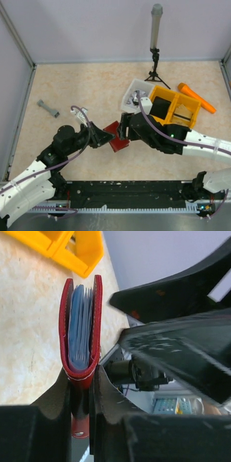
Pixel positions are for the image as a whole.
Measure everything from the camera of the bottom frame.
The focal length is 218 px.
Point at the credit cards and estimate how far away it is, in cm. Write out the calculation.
Position in the image: (79, 328)
Edges: (68, 327), (90, 328)
Size in the image = sqrt((90 - 68)^2 + (328 - 327)^2) = 22 px
Actual size: about 1.1 cm
Distance = focal length * actual size / size in the image = 218 * 1.1 / 22 = 10.9 cm
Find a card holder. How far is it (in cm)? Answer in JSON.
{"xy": [96, 321], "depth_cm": 11.1}
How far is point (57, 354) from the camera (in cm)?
41.6
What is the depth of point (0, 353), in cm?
30.9
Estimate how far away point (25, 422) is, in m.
0.040
